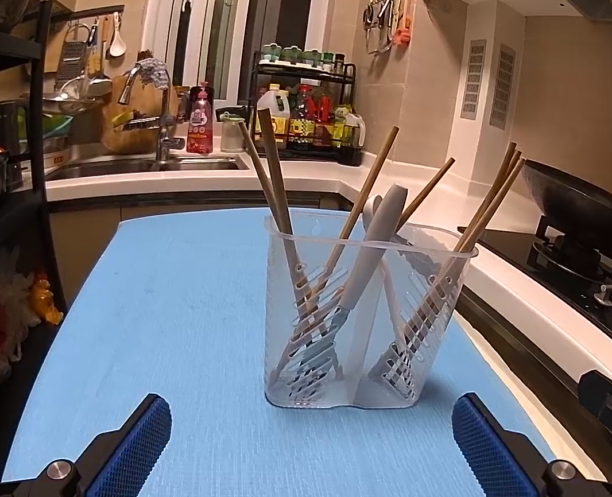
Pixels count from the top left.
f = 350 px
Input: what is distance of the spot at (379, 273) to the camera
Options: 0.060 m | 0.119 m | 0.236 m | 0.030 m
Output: 0.236 m
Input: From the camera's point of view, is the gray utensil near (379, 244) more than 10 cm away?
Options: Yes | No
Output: Yes
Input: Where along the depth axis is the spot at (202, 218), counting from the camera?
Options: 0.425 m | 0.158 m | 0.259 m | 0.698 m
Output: 0.698 m
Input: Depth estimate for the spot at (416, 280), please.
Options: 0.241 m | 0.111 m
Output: 0.241 m
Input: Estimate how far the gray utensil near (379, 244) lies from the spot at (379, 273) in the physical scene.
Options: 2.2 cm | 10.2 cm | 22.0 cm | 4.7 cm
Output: 2.2 cm
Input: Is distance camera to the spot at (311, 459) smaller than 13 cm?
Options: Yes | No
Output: No
